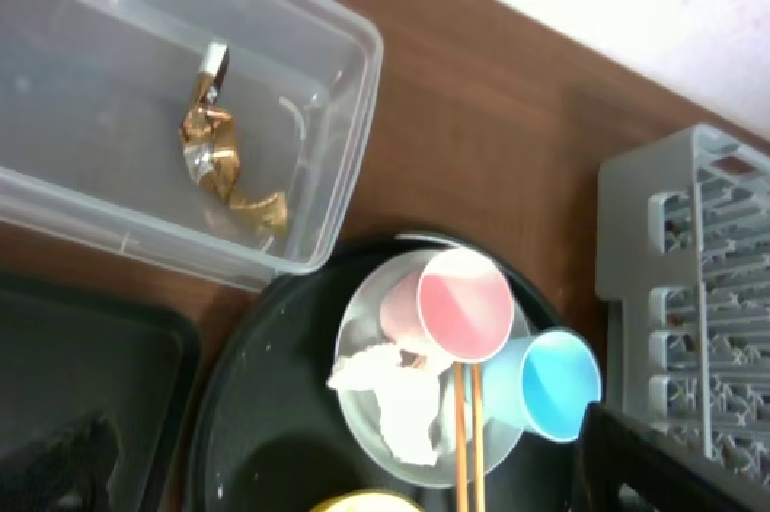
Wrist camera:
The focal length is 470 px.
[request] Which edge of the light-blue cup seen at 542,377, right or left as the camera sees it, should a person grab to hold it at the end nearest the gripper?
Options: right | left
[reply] left
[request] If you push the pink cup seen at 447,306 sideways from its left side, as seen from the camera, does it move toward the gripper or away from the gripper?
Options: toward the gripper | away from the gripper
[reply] away from the gripper
